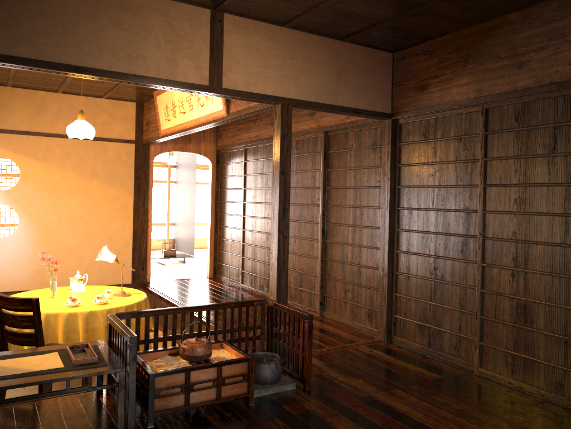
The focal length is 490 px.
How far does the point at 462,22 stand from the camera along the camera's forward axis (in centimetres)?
368

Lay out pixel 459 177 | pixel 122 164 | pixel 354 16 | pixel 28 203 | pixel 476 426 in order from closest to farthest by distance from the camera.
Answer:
pixel 476 426, pixel 354 16, pixel 459 177, pixel 28 203, pixel 122 164

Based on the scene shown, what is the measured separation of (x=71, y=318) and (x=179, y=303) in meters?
1.79

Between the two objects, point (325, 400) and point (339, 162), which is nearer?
point (325, 400)

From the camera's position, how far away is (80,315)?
13.9 ft

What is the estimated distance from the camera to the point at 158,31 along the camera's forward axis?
3326 mm

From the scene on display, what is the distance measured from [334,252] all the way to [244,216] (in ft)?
6.61

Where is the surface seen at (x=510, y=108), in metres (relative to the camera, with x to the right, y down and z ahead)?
(1.58, -0.64, 3.47)

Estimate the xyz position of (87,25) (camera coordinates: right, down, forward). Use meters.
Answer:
(-1.24, -1.09, 3.09)

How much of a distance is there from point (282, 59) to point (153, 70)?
1031 millimetres

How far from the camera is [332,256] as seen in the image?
525cm

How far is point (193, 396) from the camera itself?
2814 mm

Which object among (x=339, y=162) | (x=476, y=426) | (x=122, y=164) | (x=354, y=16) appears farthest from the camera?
(x=122, y=164)

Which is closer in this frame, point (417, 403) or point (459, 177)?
point (417, 403)

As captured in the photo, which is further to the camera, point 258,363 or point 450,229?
point 450,229

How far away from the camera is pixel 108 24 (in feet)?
10.4

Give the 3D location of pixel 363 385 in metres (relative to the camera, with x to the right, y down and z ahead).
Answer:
(0.53, 1.27, 3.39)

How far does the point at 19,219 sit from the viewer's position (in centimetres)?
634

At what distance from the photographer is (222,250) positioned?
301 inches

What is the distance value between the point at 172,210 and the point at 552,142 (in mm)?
13982

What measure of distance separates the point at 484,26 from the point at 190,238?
829cm

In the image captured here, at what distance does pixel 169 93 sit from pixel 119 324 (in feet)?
11.8

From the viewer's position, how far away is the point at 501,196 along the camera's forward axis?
11.5ft
